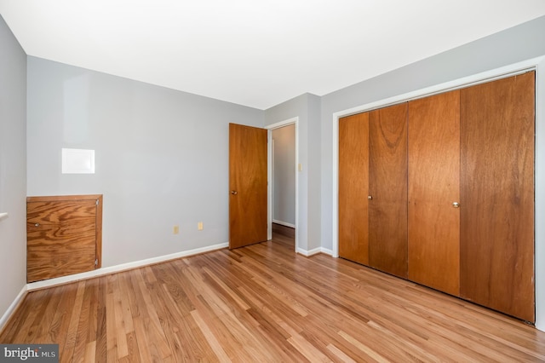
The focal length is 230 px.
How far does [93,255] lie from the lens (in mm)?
2596

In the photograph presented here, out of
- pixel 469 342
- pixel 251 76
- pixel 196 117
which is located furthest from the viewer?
pixel 196 117

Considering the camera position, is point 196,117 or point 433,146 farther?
point 196,117

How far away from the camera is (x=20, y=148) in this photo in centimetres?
211

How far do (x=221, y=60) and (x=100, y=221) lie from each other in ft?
7.54

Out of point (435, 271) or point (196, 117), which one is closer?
point (435, 271)

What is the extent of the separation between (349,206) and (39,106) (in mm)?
3741

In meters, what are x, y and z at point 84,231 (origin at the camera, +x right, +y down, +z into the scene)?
(-2.12, 0.56, 2.54)

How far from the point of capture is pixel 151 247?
3018 mm

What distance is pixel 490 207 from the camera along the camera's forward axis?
2.00 metres

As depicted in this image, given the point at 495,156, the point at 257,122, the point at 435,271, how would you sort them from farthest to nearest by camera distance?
1. the point at 257,122
2. the point at 435,271
3. the point at 495,156

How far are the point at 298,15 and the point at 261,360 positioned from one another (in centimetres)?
247

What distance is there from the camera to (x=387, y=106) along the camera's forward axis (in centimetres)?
271

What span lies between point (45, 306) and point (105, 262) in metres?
0.67

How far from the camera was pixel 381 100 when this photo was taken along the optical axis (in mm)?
2727

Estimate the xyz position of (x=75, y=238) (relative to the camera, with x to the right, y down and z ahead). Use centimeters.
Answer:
(-218, 63, 249)

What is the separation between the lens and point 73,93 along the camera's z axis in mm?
2502

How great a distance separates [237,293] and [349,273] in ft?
4.54

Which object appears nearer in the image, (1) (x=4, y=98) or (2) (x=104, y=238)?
(1) (x=4, y=98)

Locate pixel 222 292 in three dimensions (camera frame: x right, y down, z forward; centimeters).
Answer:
(-51, 113, 230)

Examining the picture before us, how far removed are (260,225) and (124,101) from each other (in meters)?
2.68

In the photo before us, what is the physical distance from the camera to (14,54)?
1.98 m

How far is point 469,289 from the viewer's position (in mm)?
2111
